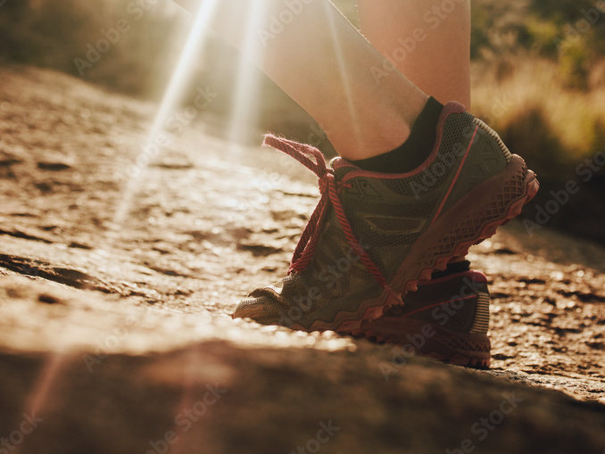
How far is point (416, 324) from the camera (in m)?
1.087
